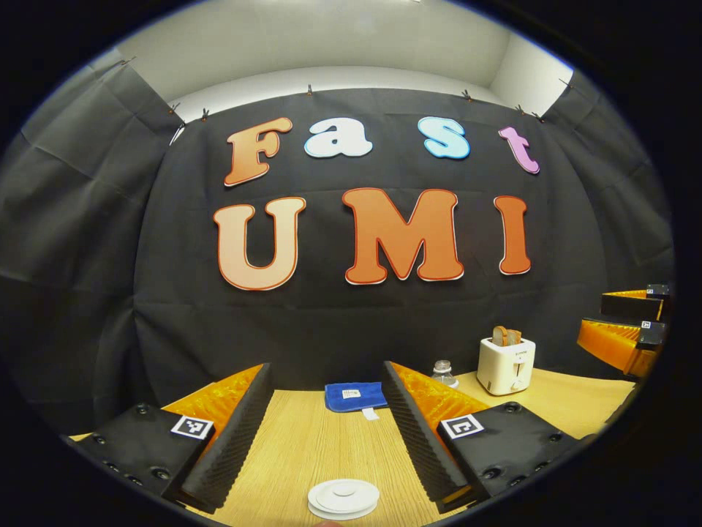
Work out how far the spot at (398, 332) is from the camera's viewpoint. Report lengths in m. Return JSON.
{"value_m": 0.652}
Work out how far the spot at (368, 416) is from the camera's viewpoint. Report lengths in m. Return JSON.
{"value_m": 0.503}
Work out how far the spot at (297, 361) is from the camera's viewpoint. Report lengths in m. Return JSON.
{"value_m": 0.656}
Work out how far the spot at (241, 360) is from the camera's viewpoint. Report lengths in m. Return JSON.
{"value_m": 0.644}
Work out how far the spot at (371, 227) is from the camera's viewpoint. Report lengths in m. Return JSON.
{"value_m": 0.679}
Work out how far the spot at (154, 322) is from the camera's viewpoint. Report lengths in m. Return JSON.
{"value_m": 0.575}
